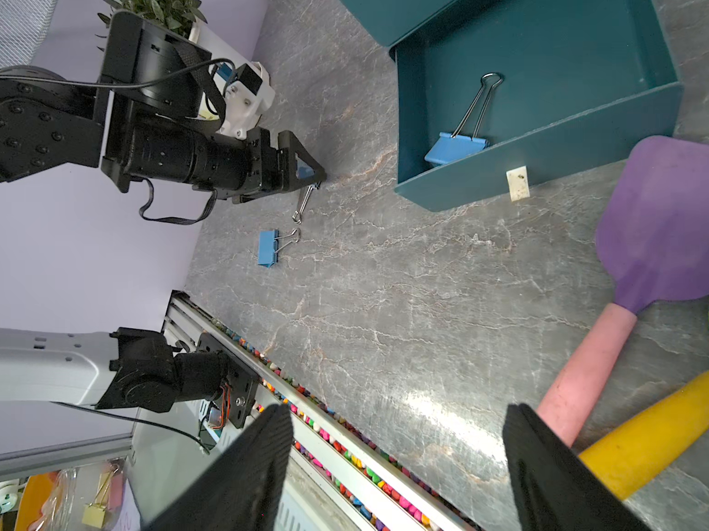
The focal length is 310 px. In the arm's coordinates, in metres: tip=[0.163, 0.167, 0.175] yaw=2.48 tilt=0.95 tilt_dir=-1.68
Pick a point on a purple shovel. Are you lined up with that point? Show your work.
Purple shovel: at (695, 220)
Where the gripper would land if lowered straight down: (531, 384)
Error right in the picture ≈ 0.104 m
Error up in the picture ≈ 0.090 m
Picture right, in the arm's axes = (cos(yaw), sin(yaw)) = (cos(2.48), sin(2.48)) = (-0.789, 0.614)
Picture up, in the arm's axes = (-sin(yaw), cos(yaw)) = (-0.614, -0.789)
Move = error right × picture right + error up × picture up = 0.104 × (-0.789, 0.614) + 0.090 × (-0.614, -0.789) = (-0.137, -0.007) m
New position = tip + move = (0.163, 0.167) + (-0.137, -0.007) = (0.026, 0.160) m
Distance to move = √((-0.137)² + (-0.007)²) = 0.137 m
Lined up (within 0.02 m)? 0.137 ≥ 0.02, so no
